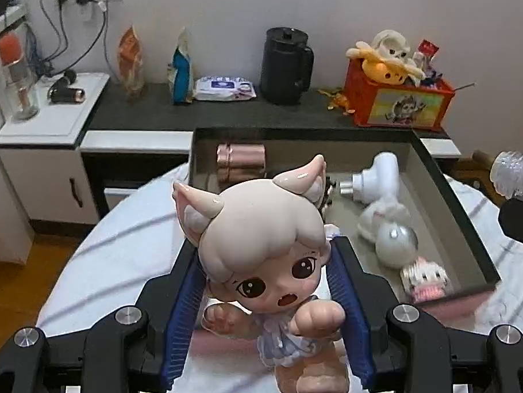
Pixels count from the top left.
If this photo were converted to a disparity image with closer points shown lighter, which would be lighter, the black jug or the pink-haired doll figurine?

the pink-haired doll figurine

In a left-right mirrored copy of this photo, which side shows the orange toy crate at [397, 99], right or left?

left

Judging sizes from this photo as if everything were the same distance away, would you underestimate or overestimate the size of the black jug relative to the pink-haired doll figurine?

underestimate

